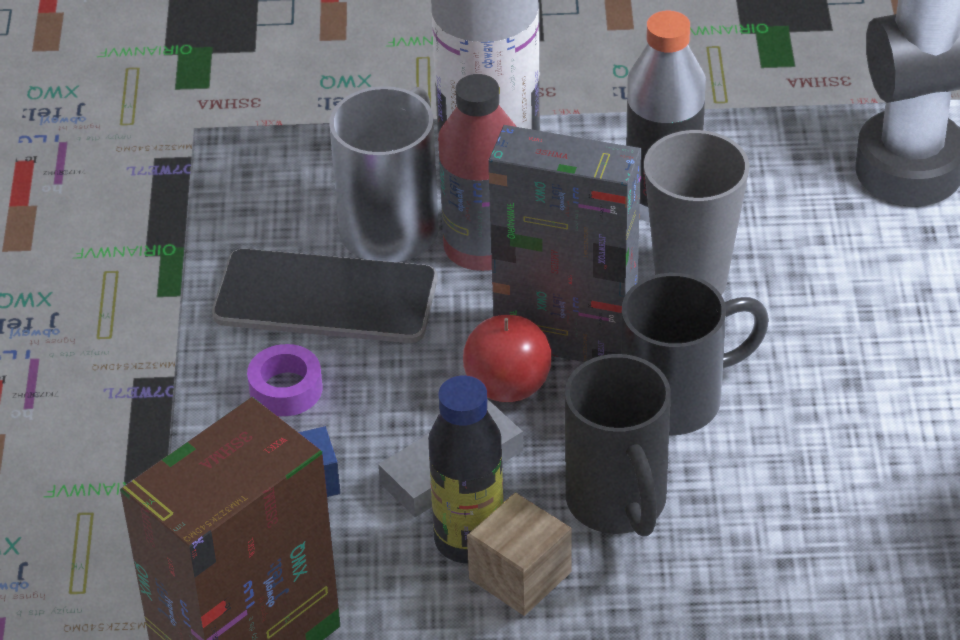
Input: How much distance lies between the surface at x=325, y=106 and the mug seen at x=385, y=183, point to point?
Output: Just about 161 cm.
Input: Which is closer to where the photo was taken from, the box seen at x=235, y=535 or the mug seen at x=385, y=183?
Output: The nearer one is the box.
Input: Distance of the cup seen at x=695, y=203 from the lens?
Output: It's about 174 cm away.
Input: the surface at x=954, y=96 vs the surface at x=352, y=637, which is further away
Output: The surface at x=954, y=96 lies farther out.
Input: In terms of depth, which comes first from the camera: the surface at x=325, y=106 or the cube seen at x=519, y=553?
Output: Closer: the cube seen at x=519, y=553
